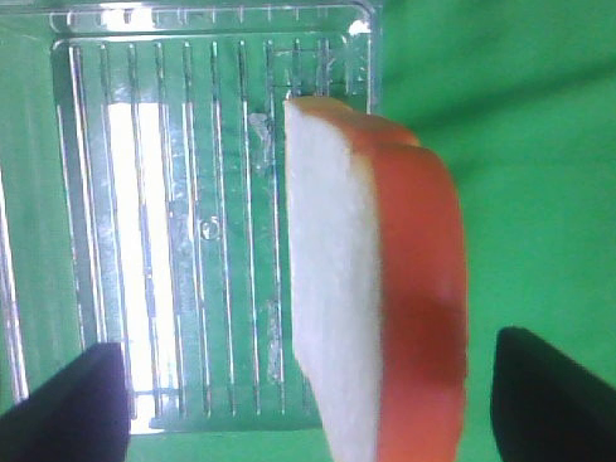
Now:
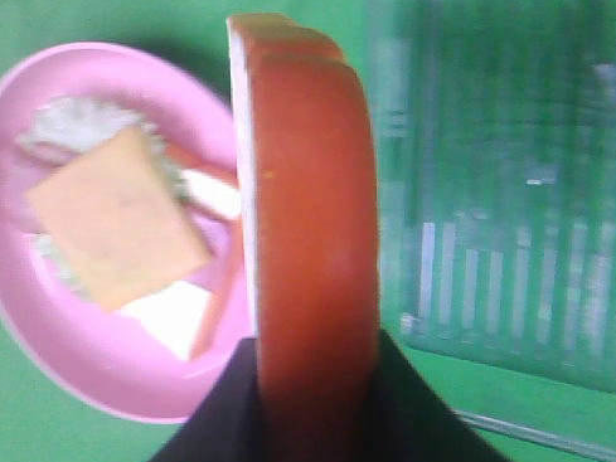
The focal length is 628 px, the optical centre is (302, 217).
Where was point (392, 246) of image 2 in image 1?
[70, 326]
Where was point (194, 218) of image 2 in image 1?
out of view
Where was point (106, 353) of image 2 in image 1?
out of view
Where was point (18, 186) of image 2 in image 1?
out of view
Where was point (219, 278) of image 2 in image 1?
out of view
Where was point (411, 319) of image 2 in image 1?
hidden
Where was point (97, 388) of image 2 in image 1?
out of view
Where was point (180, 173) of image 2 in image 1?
out of view
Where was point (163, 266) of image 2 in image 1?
out of view
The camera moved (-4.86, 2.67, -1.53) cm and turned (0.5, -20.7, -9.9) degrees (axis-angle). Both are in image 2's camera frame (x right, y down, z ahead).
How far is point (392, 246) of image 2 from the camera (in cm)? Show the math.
Same point in image 1: (70, 326)
Lens distortion: small
Without the rotation = (70, 326) rotated by (-0.5, 20.7, 9.9) degrees = (291, 304)
Disparity in x = 291 - 392 = -101 px
Pixels from centre = 291 - 302 = -11 px
Depth = (focal length * move right - pixels from centre * move ahead) / disparity = (628 * (-4.86) - (-11) * (-1.53)) / (-101) = (-3052.08 - 16.83) / (-101) = -3068.91 / (-101) = 30.4 cm
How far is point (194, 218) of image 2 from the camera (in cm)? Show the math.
Same point in image 1: out of view, so can't triangulate
Depth ~ 31.4 cm
